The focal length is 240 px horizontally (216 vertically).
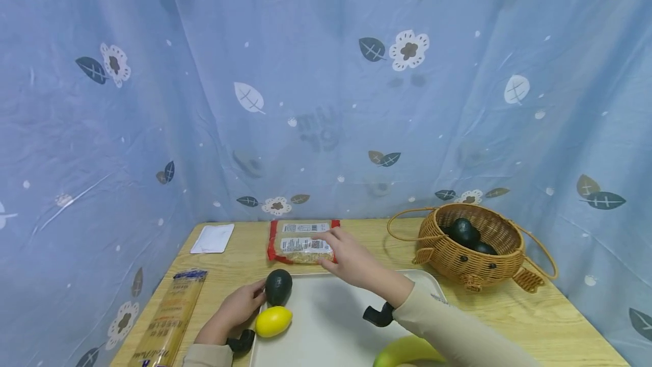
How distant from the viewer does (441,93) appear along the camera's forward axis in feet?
1.813

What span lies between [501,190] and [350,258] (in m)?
0.623

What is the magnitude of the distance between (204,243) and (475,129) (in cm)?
82.8

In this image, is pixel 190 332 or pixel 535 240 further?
pixel 535 240

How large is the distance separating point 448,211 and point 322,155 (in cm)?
42.1

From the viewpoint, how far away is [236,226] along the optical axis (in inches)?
31.50

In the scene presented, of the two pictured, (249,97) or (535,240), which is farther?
(535,240)

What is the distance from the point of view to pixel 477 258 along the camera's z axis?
1.698 ft

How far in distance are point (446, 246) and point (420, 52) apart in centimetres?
47.5

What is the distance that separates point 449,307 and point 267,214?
582 mm

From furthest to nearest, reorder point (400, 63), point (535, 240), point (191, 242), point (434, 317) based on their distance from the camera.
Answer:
1. point (191, 242)
2. point (535, 240)
3. point (400, 63)
4. point (434, 317)

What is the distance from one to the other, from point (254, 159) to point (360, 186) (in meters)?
0.318

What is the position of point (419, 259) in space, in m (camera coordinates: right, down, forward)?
(0.232, 0.205, 0.580)

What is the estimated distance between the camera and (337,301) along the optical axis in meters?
0.545

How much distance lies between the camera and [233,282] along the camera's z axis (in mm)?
608

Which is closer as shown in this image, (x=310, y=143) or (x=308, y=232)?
(x=310, y=143)

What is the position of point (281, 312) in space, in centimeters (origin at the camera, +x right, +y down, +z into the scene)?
(-9.1, 29.7, 49.4)

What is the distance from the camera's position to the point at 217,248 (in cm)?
68.8

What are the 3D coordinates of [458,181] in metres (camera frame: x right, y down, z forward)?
(0.401, -0.008, 0.715)

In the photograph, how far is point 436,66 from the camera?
51.2cm

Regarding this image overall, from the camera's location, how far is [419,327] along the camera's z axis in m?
0.350

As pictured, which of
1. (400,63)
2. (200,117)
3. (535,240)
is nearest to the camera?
(400,63)

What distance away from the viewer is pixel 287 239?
0.671 meters
